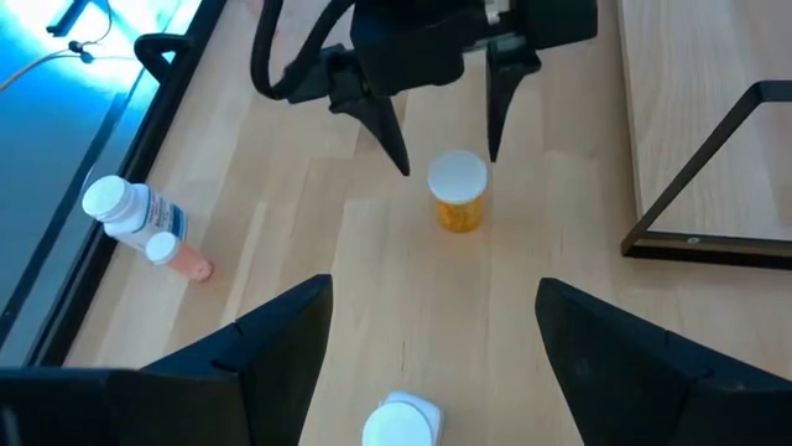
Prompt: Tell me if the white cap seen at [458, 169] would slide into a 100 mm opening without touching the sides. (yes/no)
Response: yes

